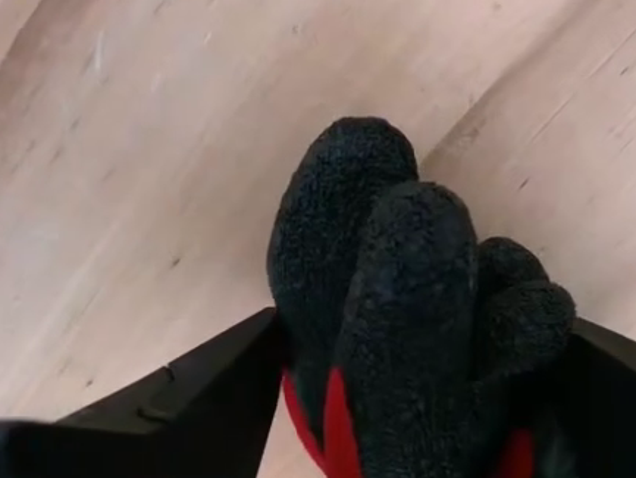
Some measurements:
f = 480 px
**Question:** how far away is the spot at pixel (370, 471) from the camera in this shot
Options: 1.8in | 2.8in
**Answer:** 2.8in

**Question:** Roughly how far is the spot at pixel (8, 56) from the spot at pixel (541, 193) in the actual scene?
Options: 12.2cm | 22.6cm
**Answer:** 12.2cm

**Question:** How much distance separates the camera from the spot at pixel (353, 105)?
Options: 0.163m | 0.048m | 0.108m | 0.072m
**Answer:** 0.108m

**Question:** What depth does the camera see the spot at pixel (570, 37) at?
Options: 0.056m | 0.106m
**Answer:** 0.106m

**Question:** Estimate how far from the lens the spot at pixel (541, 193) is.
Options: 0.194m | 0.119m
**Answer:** 0.119m

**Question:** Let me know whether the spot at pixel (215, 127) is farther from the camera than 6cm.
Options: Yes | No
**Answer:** Yes

